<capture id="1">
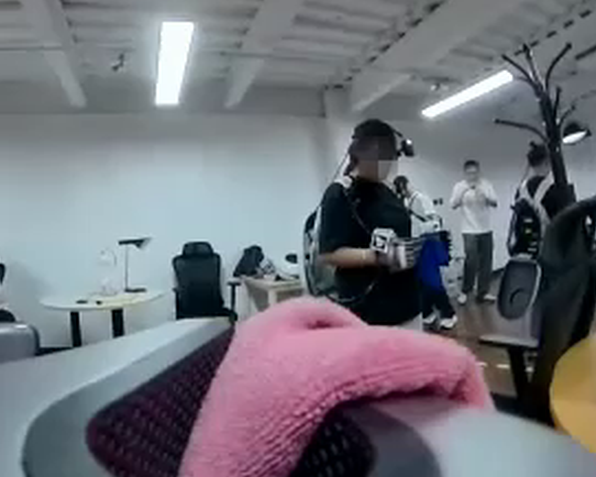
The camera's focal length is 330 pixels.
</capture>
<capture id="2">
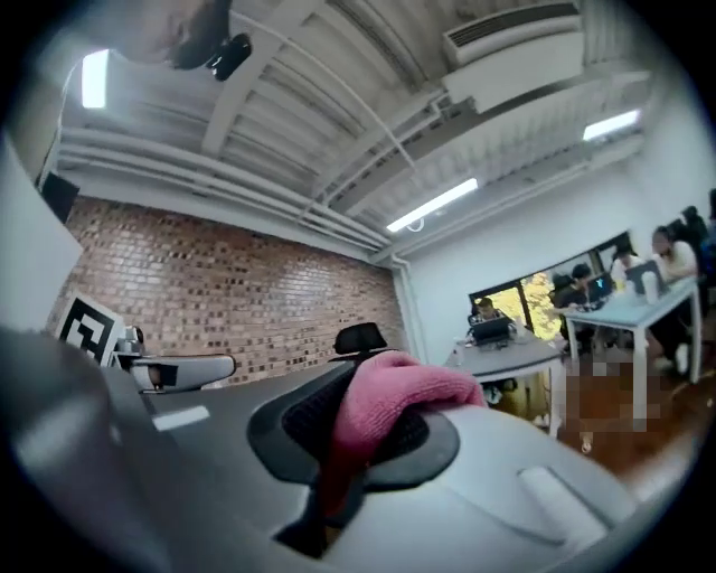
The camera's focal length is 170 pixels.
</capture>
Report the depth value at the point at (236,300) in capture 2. roughly 1.26 meters
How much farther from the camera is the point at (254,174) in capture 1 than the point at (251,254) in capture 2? 2.17 meters
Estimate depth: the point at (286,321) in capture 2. roughly 1.56 meters
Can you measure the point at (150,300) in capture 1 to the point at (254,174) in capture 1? roughly 1.84 meters
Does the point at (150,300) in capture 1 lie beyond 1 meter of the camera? yes
